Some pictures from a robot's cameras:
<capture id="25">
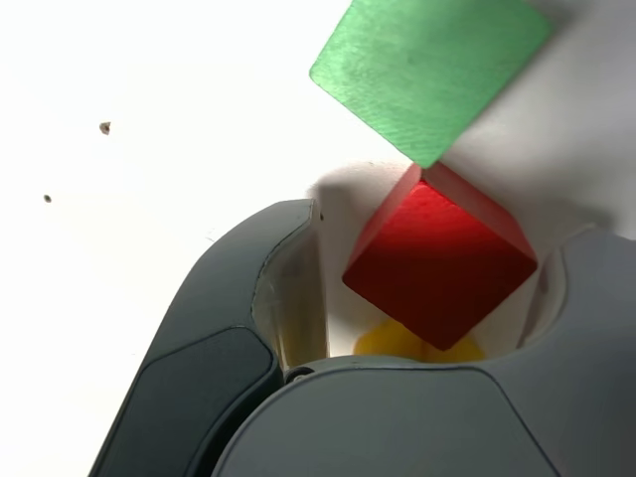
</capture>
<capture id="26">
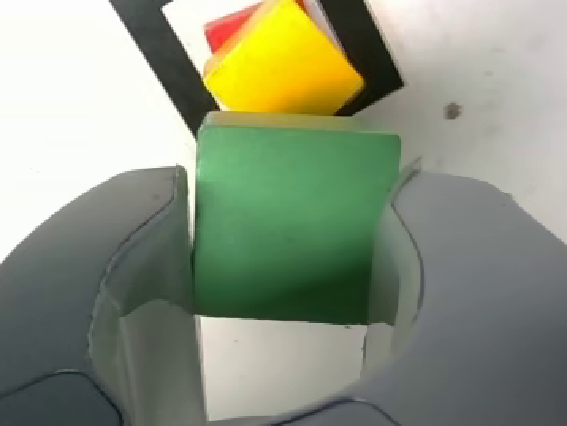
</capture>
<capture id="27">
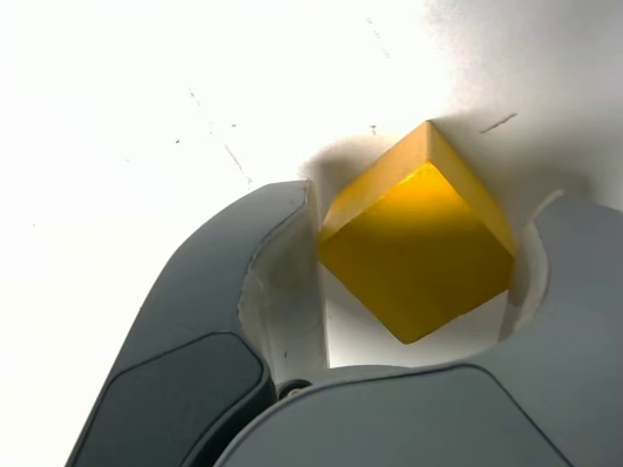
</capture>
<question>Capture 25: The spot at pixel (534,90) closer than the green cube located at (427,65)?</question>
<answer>No</answer>
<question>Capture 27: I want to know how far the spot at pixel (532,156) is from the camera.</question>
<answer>136 mm</answer>
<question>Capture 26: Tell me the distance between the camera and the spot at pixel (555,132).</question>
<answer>315 mm</answer>
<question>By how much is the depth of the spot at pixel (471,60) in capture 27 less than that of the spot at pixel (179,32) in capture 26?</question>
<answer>151 mm</answer>
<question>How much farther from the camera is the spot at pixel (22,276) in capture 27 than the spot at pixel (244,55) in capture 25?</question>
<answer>71 mm</answer>
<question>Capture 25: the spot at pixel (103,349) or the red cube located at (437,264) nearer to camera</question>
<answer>The red cube located at (437,264)</answer>
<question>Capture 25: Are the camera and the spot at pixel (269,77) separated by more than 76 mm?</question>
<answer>Yes</answer>
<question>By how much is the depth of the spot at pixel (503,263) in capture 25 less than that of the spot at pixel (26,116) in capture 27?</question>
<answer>64 mm</answer>
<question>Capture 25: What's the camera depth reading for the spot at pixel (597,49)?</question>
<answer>111 mm</answer>
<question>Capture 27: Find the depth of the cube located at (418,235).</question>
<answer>113 mm</answer>
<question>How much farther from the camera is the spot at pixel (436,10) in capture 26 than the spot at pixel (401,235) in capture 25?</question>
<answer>177 mm</answer>
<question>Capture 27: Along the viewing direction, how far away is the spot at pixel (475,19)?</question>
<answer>123 mm</answer>
